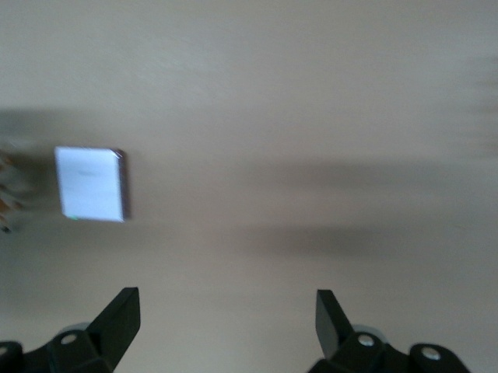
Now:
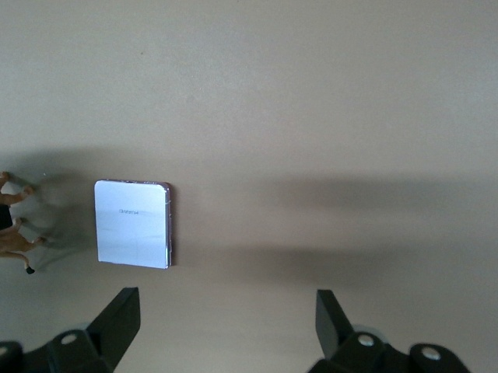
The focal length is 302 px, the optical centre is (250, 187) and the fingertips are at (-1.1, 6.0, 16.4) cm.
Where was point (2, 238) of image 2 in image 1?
out of view
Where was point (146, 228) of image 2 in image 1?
[102, 188]
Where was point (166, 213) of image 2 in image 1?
[119, 175]
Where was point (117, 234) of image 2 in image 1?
[79, 194]
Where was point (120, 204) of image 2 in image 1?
[79, 169]
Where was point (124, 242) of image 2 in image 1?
[85, 201]
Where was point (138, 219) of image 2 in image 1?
[96, 181]
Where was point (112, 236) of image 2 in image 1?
[74, 196]
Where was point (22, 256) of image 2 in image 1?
[1, 217]
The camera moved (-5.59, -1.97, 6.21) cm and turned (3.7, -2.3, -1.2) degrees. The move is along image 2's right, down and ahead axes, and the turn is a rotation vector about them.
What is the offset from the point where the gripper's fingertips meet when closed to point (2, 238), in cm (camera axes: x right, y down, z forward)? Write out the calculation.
In image 1: out of view, so can't triangulate
Depth by eye ≈ 27.6 cm
Right of the camera ≈ -23.0 cm
Down from the camera ≈ 4.7 cm
From the fingertips = (right, down, depth) − fingertips = (-23.0, 4.7, 27.6) − (-1.1, 6.0, 16.4) = (-21.9, -1.3, 11.2) cm
Between the fingers? no
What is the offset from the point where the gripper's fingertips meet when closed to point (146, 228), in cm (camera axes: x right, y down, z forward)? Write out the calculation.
In image 1: (102, 188)
Lens distortion: small
Corrected for the turn = (102, 188) rotated by (-3.7, 2.3, 1.2) degrees = (116, 204)
Disparity in x = 116 − 146 = -30 px
Pixels from centre = 116 − 250 = -134 px
Depth = (focal length × move right − pixels from centre × move ahead) / disparity = (302 × (-5.59) − (-134) × 6.21) / (-30) = (-1688.18 − (-832.14)) / (-30) = -856.04 / (-30) = 28.5 cm
Right of the camera ≈ -10.0 cm
Down from the camera ≈ 3.9 cm
From the fingertips = (right, down, depth) − fingertips = (-10.0, 3.9, 28.5) − (-1.1, 6.0, 16.4) = (-8.9, -2.1, 12.1) cm
Between the fingers? no
